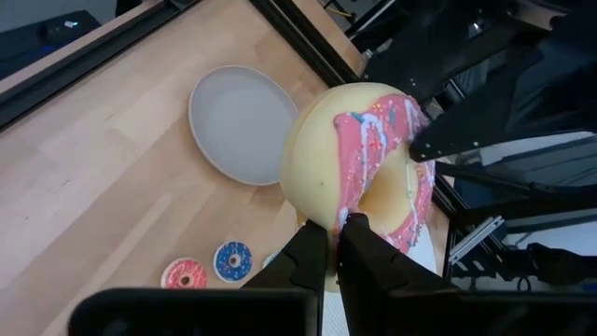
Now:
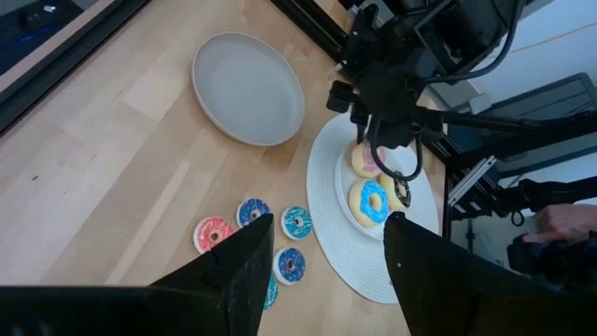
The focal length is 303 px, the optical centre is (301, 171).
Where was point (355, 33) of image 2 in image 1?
[367, 76]
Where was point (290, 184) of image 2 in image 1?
[278, 227]
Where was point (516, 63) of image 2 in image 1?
hidden
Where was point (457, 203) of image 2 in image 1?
[459, 261]
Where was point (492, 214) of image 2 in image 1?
[496, 276]
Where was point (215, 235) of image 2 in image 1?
[186, 279]
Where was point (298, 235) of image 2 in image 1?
hidden
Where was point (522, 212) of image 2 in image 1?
[529, 279]
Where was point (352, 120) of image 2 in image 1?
hidden
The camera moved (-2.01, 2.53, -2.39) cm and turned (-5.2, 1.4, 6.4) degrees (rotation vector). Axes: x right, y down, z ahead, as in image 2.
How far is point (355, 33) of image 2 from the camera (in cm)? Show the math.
Match in image 1: (367, 76)
Lens distortion: small
Corrected for the turn = (367, 76) rotated by (5.2, -1.4, -6.4) degrees = (349, 39)
Parallax in x = 349 − 355 = -6 px, too small to triangulate
Depth ≈ 67.4 cm
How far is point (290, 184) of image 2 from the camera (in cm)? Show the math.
Match in image 1: (278, 227)
Lens distortion: small
Corrected for the turn = (278, 227) rotated by (5.2, -1.4, -6.4) degrees = (276, 202)
Parallax in y = 202 − 184 = 18 px
Pixels from centre = 202 − 171 = 31 px
Depth = (focal length × move down − pixels from centre × move ahead) ÷ parallax = (303 × 2.53 − 31 × (-2.39)) ÷ 18 = (766.59 − (-74.09)) ÷ 18 = 840.68 ÷ 18 = 46.7 cm
